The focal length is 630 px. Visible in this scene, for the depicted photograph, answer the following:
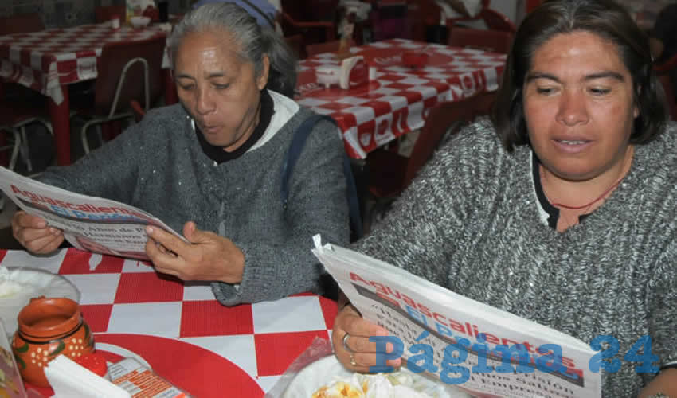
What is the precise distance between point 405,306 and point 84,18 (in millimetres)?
6433

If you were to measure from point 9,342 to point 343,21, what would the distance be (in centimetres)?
650

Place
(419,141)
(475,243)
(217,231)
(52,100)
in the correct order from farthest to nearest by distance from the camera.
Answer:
1. (52,100)
2. (419,141)
3. (217,231)
4. (475,243)

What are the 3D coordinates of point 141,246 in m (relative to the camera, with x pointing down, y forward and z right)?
(0.11, 1.40, -0.44)

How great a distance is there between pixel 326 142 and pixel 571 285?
0.79 m

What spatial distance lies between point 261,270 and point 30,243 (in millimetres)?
605

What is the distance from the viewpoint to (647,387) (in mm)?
1157

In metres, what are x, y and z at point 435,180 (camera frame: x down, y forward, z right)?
(-0.04, 1.49, 0.23)

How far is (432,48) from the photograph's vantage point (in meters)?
4.73

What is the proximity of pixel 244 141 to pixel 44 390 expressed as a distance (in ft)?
3.03

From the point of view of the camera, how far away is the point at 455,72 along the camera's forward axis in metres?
3.94

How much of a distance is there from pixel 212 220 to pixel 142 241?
17.4 inches

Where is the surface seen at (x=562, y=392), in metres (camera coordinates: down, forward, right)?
(0.29, 0.96, 0.34)

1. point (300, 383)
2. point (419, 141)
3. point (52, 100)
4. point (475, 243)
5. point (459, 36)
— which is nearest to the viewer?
point (300, 383)

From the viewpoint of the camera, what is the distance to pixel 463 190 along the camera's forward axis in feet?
4.76

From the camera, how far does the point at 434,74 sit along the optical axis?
388 cm

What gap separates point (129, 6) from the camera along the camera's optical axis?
17.4 ft

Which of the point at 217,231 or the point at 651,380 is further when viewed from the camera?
the point at 217,231

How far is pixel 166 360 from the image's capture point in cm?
121

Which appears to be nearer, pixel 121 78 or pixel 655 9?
pixel 121 78

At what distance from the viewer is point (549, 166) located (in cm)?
134

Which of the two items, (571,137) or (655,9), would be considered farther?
(655,9)

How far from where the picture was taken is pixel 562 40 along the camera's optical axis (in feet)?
4.20
